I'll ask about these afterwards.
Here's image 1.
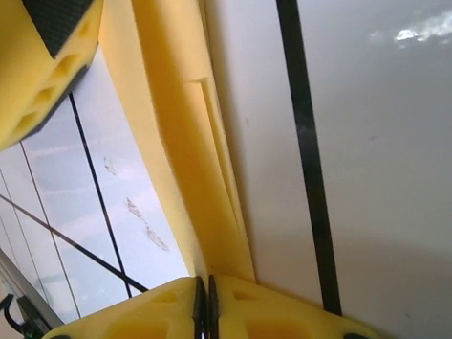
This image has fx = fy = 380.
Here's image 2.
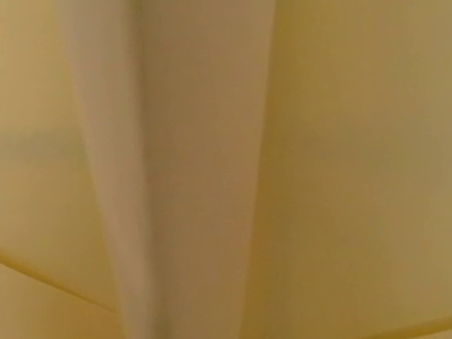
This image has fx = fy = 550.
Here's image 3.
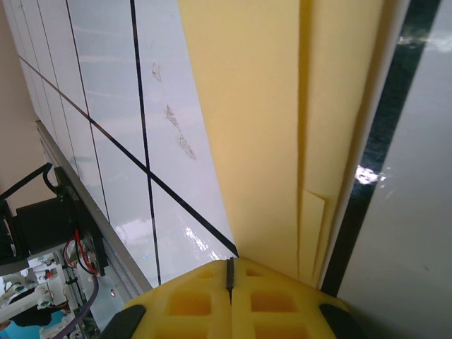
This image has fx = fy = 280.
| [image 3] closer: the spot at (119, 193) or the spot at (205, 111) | spot at (205, 111) |
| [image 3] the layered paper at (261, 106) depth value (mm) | 64 |
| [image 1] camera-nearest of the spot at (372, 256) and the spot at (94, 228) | spot at (372, 256) |
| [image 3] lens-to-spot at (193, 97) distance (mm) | 90 |
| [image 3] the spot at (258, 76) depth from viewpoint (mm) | 62 |
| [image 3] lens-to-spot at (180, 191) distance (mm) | 117 |
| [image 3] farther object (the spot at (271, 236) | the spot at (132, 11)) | spot at (132, 11) |
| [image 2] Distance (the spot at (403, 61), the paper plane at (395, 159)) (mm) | 14 |
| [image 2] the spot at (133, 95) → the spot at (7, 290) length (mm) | 41 |
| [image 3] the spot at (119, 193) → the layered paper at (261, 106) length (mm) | 160 |
